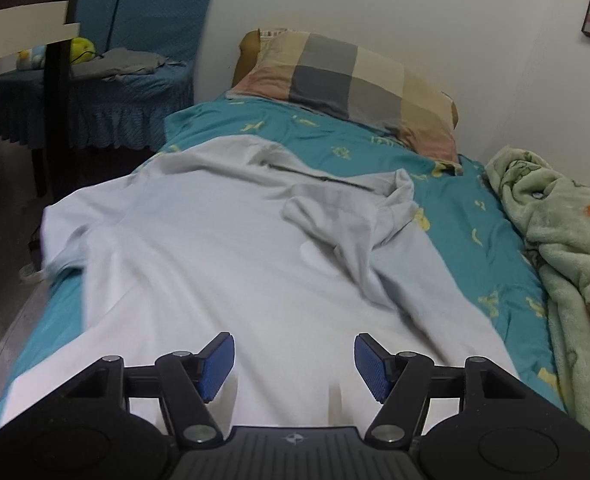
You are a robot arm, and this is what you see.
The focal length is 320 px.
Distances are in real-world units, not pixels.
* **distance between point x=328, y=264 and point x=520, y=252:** 529 mm
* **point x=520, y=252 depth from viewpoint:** 583 mm
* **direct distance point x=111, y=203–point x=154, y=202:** 55 mm
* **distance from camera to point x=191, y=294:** 235 mm
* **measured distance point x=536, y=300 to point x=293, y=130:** 590 mm
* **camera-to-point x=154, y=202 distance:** 331 mm
